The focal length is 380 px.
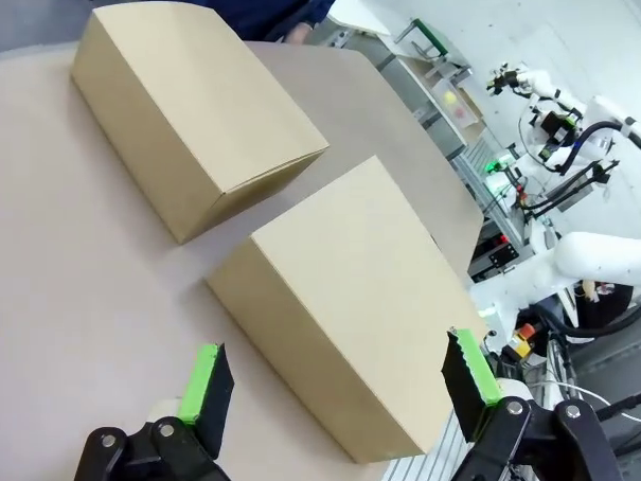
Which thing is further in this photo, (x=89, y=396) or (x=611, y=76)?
(x=611, y=76)

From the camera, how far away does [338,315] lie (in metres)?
0.31

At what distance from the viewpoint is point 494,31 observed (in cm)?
263.5

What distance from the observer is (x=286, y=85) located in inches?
24.46

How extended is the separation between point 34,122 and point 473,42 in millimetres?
3294

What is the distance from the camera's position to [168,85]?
0.978ft

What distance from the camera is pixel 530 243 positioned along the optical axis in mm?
1842

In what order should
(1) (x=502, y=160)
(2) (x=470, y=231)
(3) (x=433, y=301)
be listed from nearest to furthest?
1. (3) (x=433, y=301)
2. (2) (x=470, y=231)
3. (1) (x=502, y=160)

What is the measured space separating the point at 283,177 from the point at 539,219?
2.33 m

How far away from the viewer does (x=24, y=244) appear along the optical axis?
0.24 metres

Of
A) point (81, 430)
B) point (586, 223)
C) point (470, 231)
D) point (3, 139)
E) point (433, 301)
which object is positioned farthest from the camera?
point (586, 223)

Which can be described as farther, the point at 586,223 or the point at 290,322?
the point at 586,223

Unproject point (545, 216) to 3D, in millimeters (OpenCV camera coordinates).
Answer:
(1562, -173, 2360)

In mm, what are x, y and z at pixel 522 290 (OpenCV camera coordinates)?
(493, 120, 842)

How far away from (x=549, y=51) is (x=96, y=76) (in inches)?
130.69

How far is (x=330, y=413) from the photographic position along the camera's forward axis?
1.089 ft

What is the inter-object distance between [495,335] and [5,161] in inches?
40.30

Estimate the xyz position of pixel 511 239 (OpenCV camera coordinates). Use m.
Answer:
(0.963, -0.007, 1.780)

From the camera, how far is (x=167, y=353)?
0.930ft

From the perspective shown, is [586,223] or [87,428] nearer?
[87,428]

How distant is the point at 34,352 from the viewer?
0.21 m

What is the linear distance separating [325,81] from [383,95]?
0.25m

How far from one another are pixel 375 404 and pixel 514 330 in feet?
2.81
